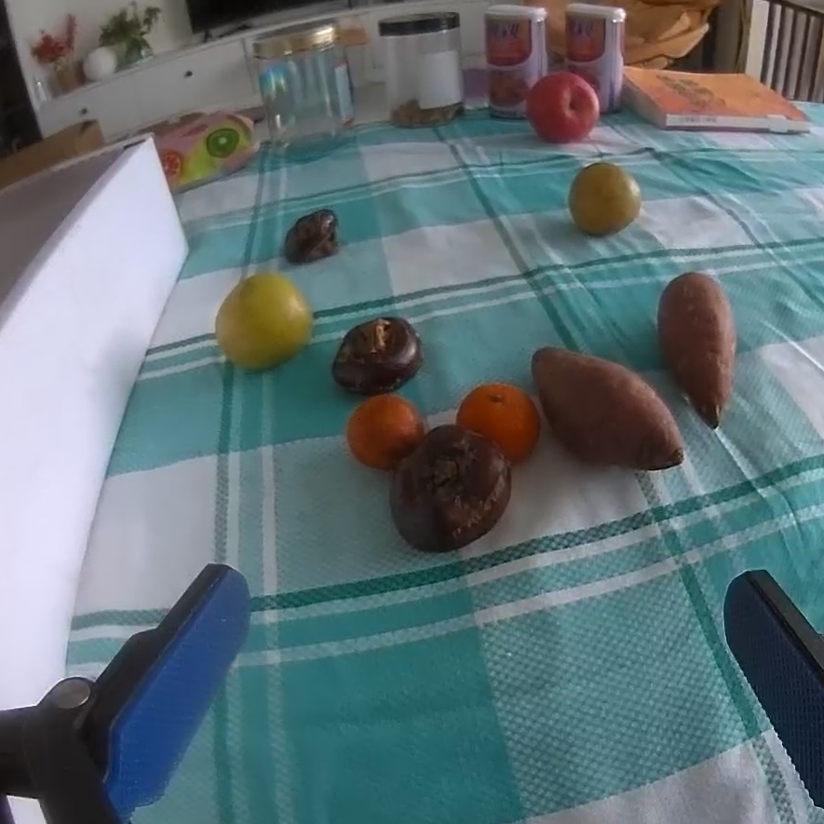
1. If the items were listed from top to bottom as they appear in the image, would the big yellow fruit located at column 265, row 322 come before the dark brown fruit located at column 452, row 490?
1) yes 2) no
1
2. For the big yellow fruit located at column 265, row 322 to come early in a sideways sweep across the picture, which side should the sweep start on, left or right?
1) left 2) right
1
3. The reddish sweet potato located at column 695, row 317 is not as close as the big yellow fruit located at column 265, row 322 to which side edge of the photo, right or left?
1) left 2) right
1
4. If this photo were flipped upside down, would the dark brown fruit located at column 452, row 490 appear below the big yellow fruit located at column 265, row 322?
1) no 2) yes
1
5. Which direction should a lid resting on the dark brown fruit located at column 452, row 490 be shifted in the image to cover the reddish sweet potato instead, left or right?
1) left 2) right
2
